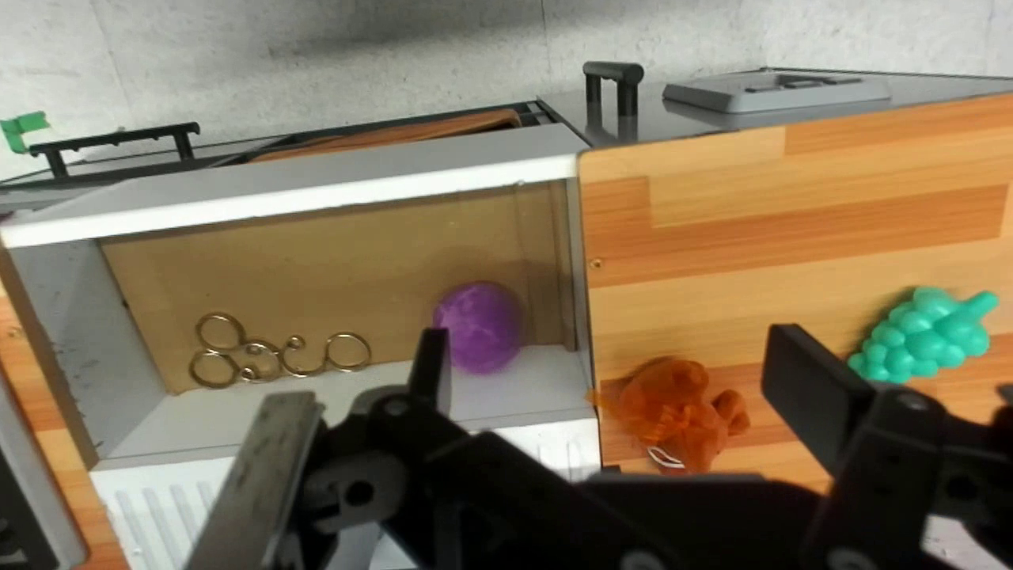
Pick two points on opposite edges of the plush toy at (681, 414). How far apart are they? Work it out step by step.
True span ≈ 6.6 cm
Opposite edges: (632, 370), (721, 451)
Span in pixels = sqrt((721 - 632)^2 + (451 - 370)^2) = 120 px
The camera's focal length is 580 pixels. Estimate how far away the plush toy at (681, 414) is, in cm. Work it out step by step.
Distance = focal length * true span / span in pixels = 580 * 6.6 / 120 = 31.9 cm
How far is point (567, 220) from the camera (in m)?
0.41
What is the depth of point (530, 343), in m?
0.46
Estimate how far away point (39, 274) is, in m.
0.36
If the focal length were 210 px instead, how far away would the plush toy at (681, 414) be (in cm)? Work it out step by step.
Distance = focal length * true span / span in pixels = 210 * 6.6 / 120 = 11.6 cm
